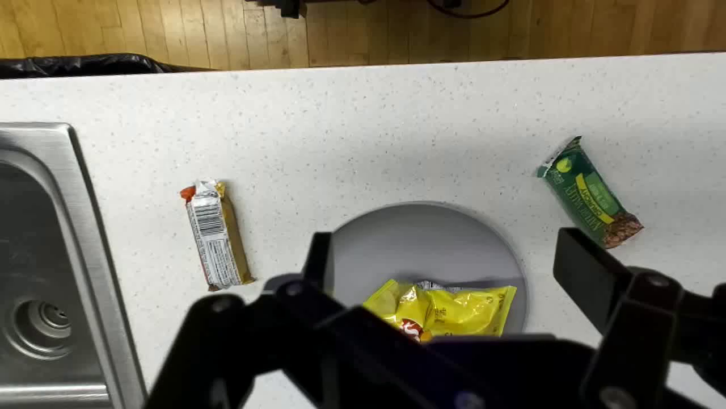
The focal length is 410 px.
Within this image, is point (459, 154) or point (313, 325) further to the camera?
point (459, 154)

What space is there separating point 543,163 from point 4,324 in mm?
808

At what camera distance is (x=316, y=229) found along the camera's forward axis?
1.477 feet

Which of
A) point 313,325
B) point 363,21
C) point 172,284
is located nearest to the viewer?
point 313,325

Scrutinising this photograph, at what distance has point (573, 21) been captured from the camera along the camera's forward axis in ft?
3.983

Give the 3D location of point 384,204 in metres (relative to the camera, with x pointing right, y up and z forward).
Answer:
(0.018, -0.005, 0.441)

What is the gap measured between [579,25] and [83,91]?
1.283m

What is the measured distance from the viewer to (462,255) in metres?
0.458

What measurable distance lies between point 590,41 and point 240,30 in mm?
1033

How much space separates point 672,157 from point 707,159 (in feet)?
0.119

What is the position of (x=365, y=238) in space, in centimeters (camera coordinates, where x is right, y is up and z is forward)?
(-0.1, -4.2, 44.9)

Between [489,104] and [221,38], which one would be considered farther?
[221,38]

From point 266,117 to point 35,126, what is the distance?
228mm

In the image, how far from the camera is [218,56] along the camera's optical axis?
121.8 centimetres

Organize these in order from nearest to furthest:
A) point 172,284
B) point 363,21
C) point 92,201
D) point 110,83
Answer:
point 110,83 → point 92,201 → point 172,284 → point 363,21

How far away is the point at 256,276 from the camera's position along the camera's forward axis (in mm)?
468

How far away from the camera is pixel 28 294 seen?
2.044ft

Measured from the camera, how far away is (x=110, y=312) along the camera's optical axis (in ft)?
1.572

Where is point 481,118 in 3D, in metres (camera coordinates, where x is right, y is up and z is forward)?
(0.115, 0.081, 0.413)

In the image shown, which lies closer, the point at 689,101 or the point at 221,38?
the point at 689,101

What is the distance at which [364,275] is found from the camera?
1.523 ft

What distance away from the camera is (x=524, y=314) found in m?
0.474

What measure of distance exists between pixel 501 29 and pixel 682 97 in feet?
2.964
